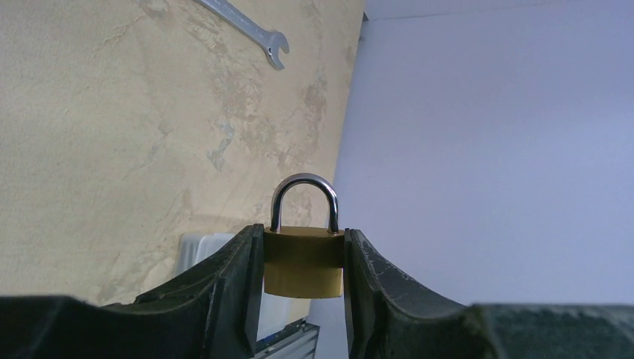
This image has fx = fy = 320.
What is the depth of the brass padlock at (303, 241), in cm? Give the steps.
Actual span ≈ 5.6 cm
Opposite edges: (303, 173), (303, 298)
Apparent span = 298 - 173 = 125 px
Depth = focal length * actual span / apparent span = 320 * 5.6 / 125 = 14.3 cm
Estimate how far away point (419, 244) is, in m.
0.644
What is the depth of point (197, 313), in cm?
6.2
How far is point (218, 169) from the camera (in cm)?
37.6
